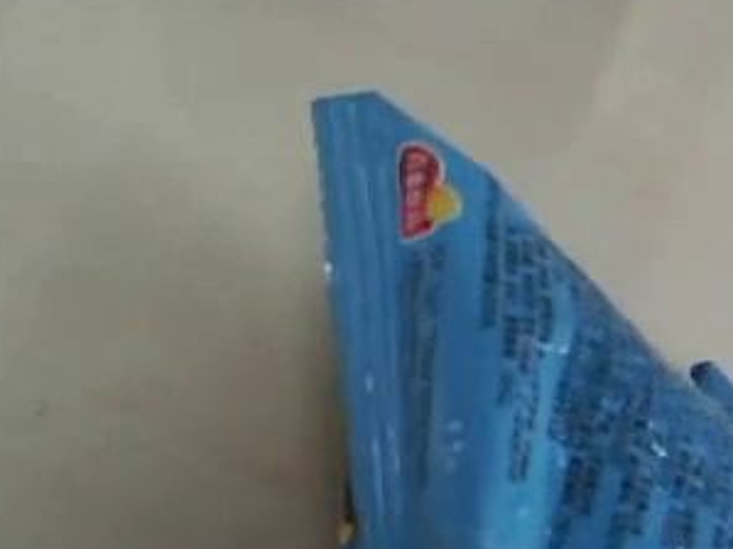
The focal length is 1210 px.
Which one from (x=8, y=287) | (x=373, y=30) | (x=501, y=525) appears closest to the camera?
(x=501, y=525)

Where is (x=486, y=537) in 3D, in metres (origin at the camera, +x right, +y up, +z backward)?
(0.012, -0.027, -0.121)

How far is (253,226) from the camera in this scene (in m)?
0.19

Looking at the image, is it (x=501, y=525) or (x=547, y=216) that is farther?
(x=547, y=216)

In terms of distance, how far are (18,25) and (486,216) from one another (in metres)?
0.08

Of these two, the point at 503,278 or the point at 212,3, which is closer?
the point at 503,278

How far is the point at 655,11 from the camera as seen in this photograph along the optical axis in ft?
0.70

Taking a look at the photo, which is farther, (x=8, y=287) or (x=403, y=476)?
(x=8, y=287)

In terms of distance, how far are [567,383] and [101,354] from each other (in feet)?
0.24

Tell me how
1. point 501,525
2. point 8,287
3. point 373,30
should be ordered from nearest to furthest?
point 501,525
point 8,287
point 373,30

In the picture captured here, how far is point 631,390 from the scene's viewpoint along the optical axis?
0.14m

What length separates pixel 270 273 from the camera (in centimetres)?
18.6

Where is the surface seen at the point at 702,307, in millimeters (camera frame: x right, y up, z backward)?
(59, -6, -209)

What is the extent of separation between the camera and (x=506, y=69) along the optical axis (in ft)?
0.66

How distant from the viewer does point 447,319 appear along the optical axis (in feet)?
0.43

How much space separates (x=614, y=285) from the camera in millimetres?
204

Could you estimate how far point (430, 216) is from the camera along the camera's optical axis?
0.14m

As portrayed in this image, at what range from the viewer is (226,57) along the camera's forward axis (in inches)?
7.38

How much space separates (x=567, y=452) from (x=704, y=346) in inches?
3.37

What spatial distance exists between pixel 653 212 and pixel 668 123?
16 mm

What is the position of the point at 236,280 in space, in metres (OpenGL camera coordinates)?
(-0.020, -0.001, -0.184)

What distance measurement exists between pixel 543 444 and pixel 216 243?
0.236ft
